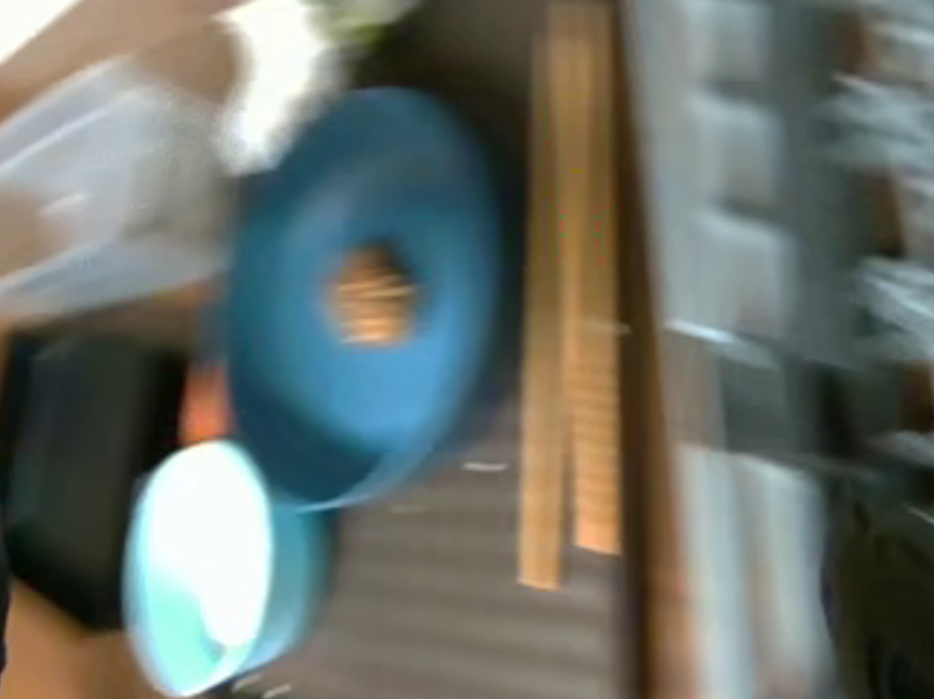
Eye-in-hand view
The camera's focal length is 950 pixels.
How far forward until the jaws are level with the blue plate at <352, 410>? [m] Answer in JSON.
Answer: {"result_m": 0.331}
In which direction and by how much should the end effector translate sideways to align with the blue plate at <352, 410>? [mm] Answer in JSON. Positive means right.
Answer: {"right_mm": -39}
